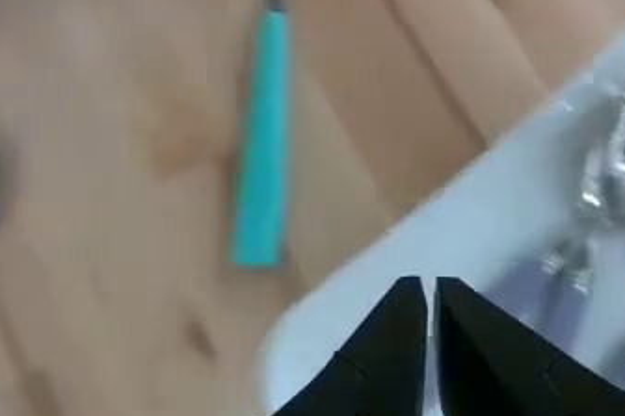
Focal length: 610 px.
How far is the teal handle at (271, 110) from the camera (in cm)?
26.3
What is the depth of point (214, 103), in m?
0.263
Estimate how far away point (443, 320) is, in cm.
9.5
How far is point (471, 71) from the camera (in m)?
0.264
